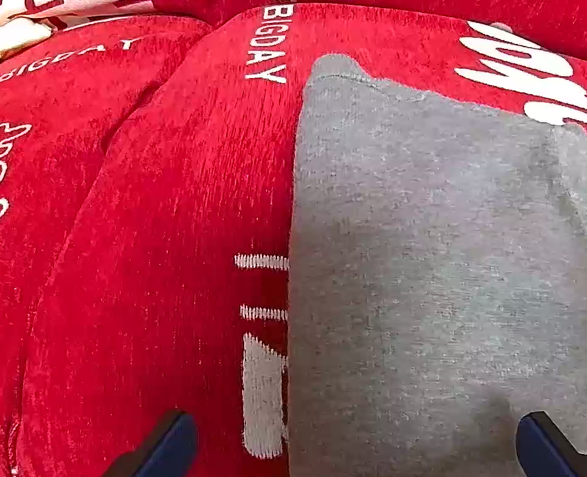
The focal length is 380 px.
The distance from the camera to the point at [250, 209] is 19.7 cm.
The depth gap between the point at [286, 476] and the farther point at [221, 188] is 7.0 cm.
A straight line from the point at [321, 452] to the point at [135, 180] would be 19.5 cm long.
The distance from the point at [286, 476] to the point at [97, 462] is 9.9 cm.
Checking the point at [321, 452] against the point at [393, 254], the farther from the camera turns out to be the point at [393, 254].
